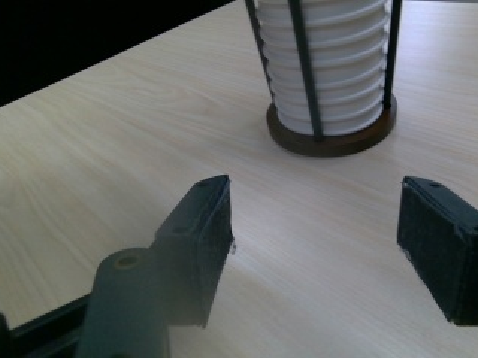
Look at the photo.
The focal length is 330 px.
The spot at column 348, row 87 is 5 cm above the table.
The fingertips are 7 cm off the table.
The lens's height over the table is 15 cm.
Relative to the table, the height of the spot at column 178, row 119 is 0 cm.
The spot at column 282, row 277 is 0 cm above the table.
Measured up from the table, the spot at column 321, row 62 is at 7 cm.
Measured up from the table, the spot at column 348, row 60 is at 7 cm.
